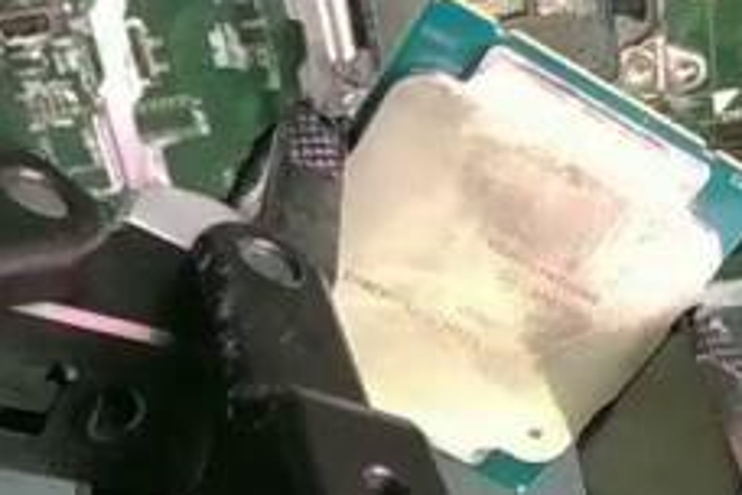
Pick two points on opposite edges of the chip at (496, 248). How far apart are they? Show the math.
Physical span ~ 4.2 cm
Edges: (345, 154), (655, 346)
Span in the image = sqrt((655 - 345)**2 + (346 - 154)**2) = 365 px
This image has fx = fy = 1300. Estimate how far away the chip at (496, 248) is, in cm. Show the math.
Depth = focal length * physical span / span in the image = 1300 * 4.2 / 365 = 15.0 cm
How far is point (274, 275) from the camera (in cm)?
11.3
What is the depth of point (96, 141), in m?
0.336
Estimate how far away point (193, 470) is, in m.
0.106
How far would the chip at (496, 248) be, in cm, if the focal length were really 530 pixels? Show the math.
Depth = focal length * physical span / span in the image = 530 * 4.2 / 365 = 6.1 cm
